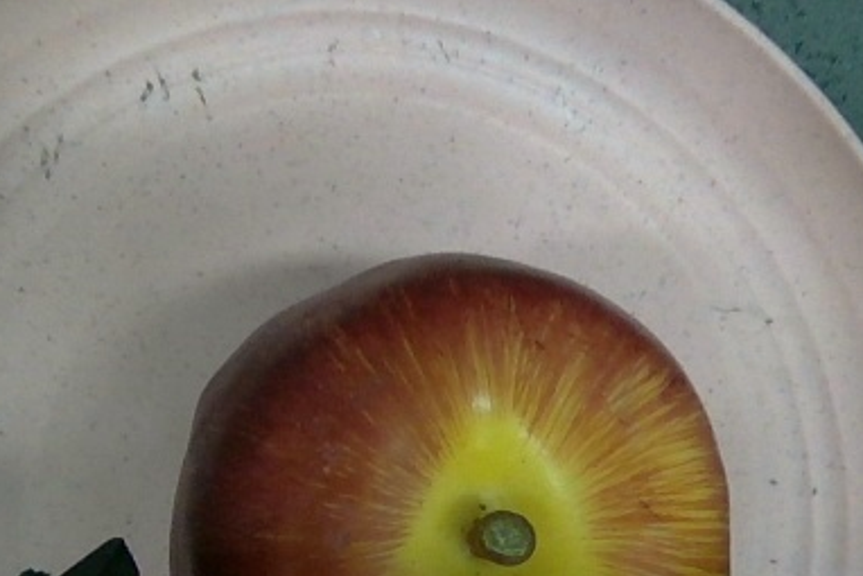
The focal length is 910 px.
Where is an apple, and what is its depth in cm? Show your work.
Pixel: (450, 525)
Edge pixels: (172, 561), (728, 561)
Apparent size = 728 - 172 = 556 px
Real size: about 6.4 cm
Depth = focal length * real size / apparent size = 910 * 6.4 / 556 = 10.5 cm
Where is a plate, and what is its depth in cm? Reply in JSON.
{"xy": [208, 96], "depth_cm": 16.9}
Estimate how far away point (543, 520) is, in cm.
10.1
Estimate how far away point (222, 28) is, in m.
0.167
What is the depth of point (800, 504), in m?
0.189
